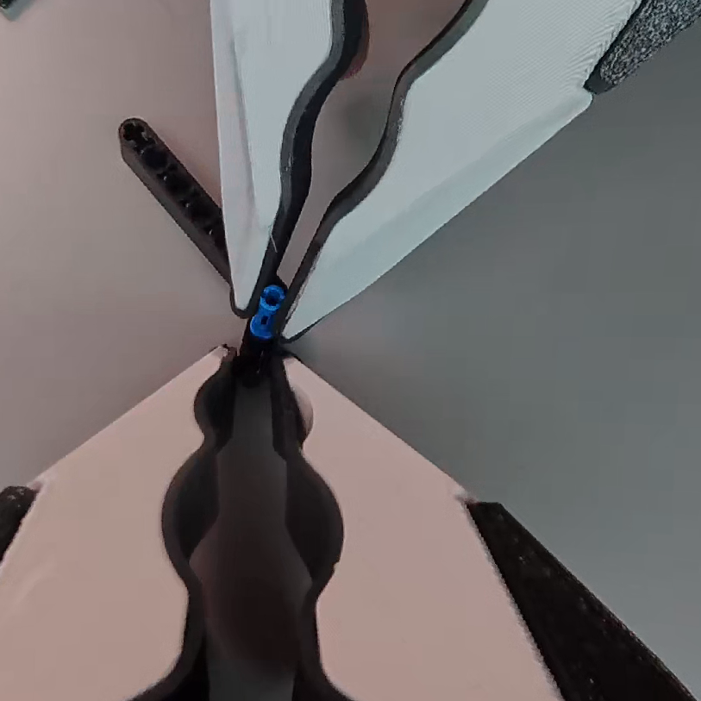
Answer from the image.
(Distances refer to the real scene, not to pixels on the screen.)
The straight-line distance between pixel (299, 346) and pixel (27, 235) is 0.066m.
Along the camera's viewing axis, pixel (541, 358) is 0.171m out.
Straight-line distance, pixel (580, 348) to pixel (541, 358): 0.010m.
